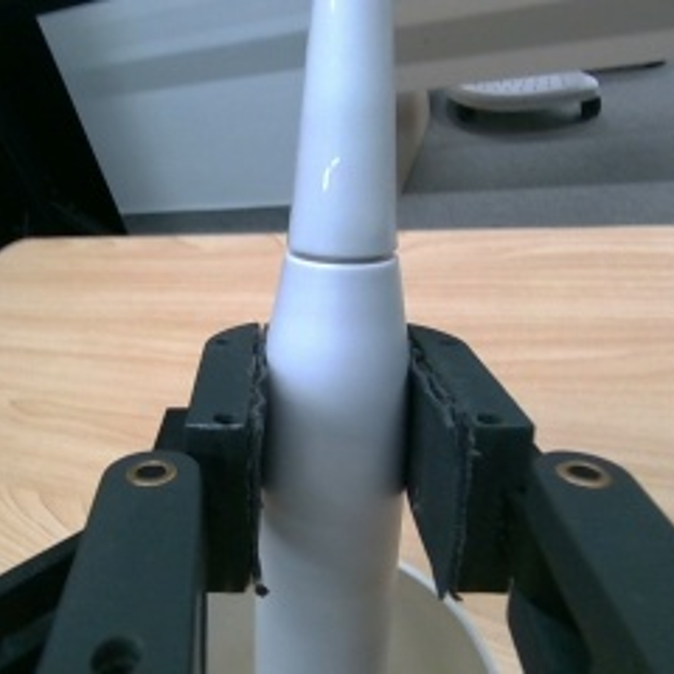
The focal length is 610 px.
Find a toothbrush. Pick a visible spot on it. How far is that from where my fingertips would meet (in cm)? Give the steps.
Where the fingertips would meet: at (324, 383), depth ≈ 11.2 cm
Toothbrush: at (338, 321), depth ≈ 8.7 cm
Ahead = object depth - fingertip depth = 8.7 - 11.2 = -2.5 cm
Right of the fingertips ≈ 0.0 cm
Down from the fingertips ≈ -1.1 cm
Total distance = √(ahead² + right² + down²) = √((-2.5)² + 0.0² + (-1.1)²) = 2.7 cm
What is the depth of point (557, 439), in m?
0.26
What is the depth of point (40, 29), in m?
1.29
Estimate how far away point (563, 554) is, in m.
0.06
